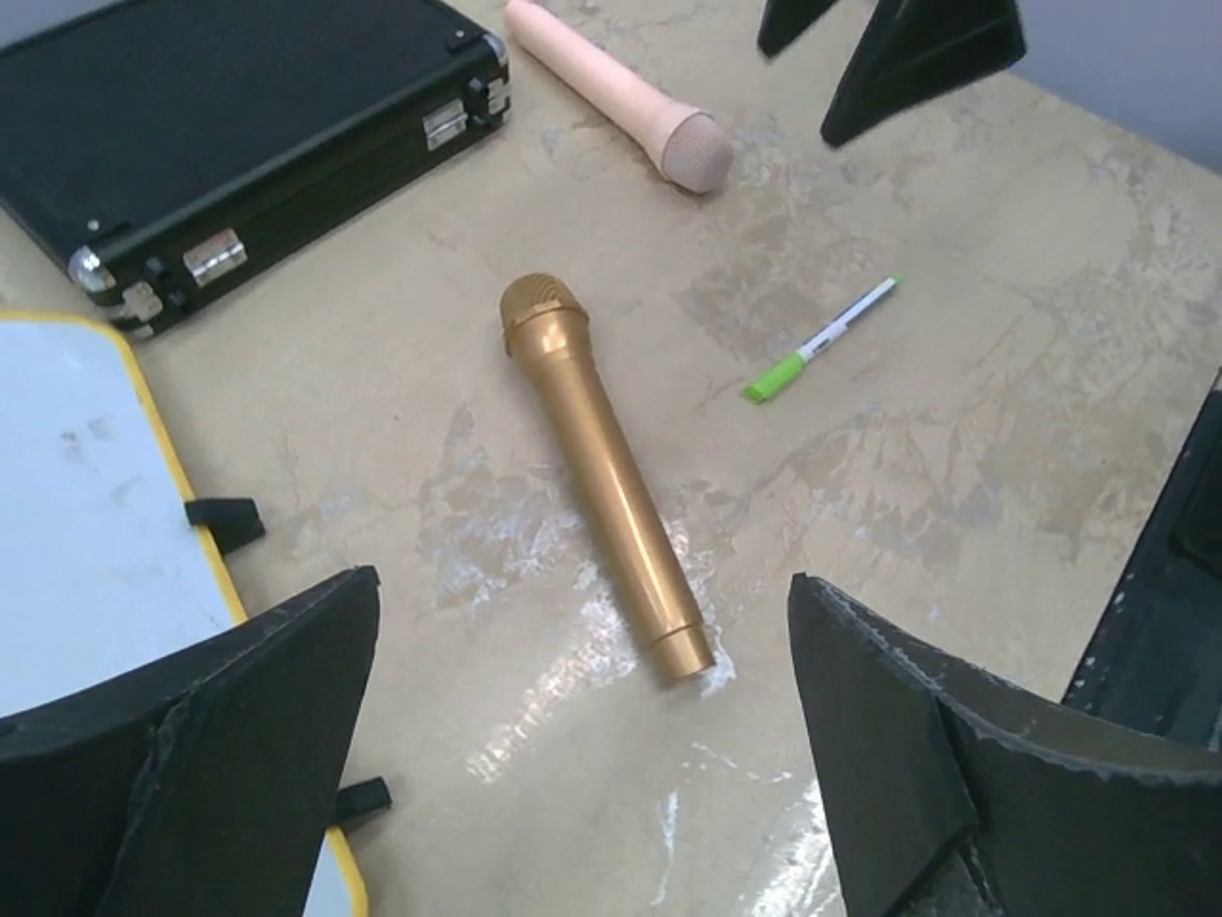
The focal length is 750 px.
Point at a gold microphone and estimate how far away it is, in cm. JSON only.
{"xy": [545, 323], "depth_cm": 39.6}
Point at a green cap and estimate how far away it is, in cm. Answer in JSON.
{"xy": [787, 371], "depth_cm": 43.9}
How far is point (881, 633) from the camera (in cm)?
11.2
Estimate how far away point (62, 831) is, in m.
0.07
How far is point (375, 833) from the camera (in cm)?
31.6
